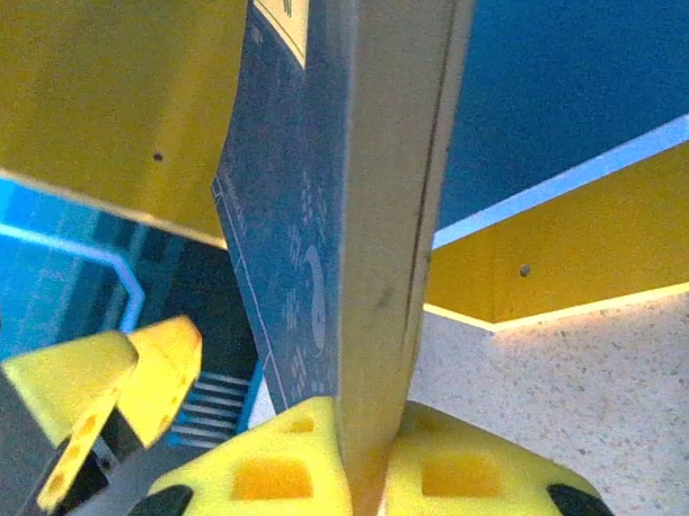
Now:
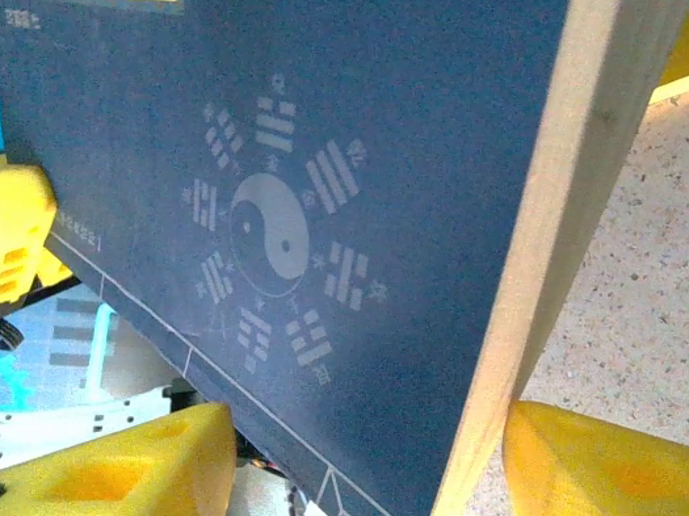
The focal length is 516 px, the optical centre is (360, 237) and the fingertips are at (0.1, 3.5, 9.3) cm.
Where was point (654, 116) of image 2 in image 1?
[589, 321]
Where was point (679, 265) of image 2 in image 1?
[614, 445]
